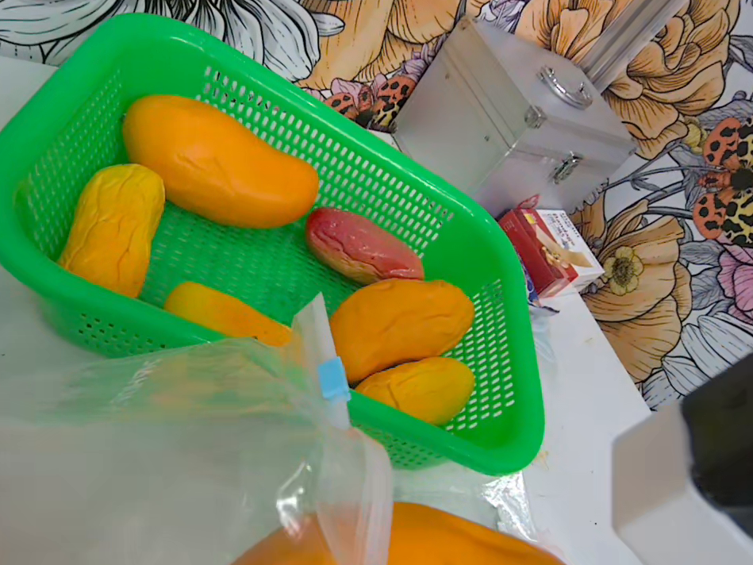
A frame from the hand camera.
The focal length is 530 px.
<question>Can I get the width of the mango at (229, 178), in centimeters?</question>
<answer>7.6 centimeters</answer>
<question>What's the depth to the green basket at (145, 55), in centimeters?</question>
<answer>38.5 centimeters</answer>
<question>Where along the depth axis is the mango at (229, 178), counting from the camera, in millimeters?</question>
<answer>409 millimeters</answer>
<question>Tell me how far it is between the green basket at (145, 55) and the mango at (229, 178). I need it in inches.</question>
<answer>3.8 inches</answer>
